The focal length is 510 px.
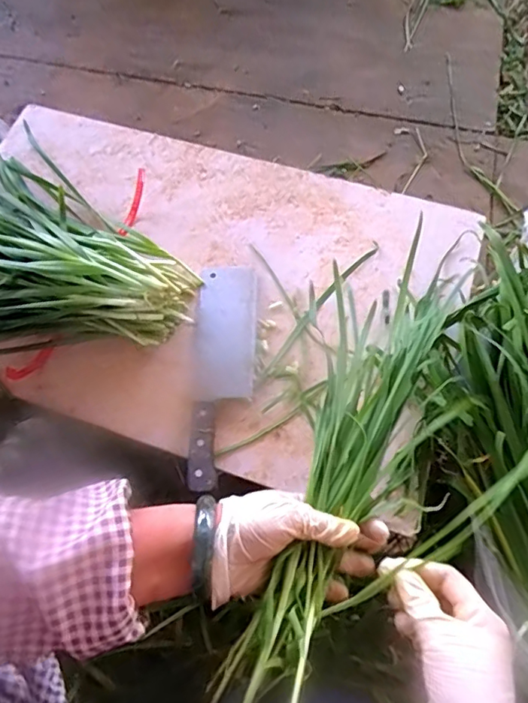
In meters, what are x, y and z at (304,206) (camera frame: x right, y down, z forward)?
(0.052, -0.185, 0.652)

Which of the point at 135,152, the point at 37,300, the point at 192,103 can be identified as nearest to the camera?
the point at 37,300

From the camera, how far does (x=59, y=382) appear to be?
572 mm

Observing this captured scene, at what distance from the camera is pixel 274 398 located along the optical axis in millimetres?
549

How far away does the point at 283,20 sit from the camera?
1229 millimetres

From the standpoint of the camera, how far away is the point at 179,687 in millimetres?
607

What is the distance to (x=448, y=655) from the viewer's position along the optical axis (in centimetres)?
34.0

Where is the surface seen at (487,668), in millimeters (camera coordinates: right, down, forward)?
(146, 207, 333)

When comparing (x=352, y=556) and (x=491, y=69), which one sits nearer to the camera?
(x=352, y=556)

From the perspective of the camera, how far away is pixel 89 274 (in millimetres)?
517

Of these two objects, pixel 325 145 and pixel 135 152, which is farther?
pixel 325 145

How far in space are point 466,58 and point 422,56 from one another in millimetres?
104

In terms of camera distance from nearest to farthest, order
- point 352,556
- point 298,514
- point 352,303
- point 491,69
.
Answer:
point 298,514
point 352,556
point 352,303
point 491,69

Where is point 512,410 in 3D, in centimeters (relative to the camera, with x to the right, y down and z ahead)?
(24.7, 5.9, 50.6)

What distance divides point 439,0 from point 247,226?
1064 millimetres

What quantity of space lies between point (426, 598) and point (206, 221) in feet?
1.574

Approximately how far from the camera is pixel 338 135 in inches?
42.49

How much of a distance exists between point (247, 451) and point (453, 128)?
918mm

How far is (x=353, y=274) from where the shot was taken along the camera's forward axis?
0.608m

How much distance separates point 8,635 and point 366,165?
1003 millimetres

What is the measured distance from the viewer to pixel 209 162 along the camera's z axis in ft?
2.222

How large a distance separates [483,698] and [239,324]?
0.398 meters

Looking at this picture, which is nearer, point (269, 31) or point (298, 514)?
point (298, 514)
